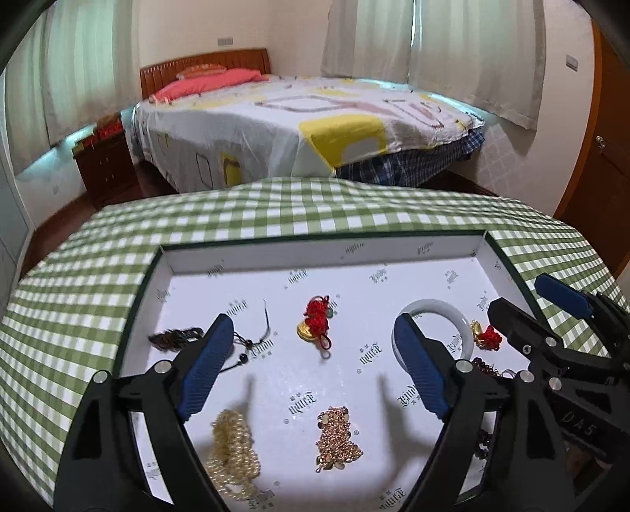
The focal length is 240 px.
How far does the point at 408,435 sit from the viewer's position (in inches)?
4.44

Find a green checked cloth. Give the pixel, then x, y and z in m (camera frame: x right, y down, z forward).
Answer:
(276, 205), at (-0.047, -0.060, 0.288)

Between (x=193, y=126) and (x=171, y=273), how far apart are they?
57.2cm

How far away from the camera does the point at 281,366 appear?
0.495 feet

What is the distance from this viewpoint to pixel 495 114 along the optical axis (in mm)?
961

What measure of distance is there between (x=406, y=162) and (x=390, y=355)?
1.799ft

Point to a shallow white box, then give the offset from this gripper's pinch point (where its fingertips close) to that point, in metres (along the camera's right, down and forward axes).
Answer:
[315, 252], offset (0.001, -0.037, 0.076)

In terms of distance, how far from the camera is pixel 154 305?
0.545 ft

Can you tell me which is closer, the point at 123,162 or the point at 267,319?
the point at 267,319

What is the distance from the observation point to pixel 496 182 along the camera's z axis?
47.47 inches

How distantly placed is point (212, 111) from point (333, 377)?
605 mm

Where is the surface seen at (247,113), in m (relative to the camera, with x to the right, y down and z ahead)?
(-0.136, -0.286, 0.420)

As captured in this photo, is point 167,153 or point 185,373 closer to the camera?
point 185,373

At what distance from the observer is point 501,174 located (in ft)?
3.774

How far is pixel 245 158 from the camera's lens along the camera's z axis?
448mm

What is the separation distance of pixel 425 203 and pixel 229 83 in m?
1.811

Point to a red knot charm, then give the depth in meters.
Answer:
[317,325], 0.159 meters

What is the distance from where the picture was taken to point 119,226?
26.2cm

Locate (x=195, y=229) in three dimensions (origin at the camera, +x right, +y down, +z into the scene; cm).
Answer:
(-13.6, -2.8, 25.1)

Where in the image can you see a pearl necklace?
(232, 449)

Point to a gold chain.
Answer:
(337,437)

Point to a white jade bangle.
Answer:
[449,315]

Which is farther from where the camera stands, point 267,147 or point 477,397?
point 267,147
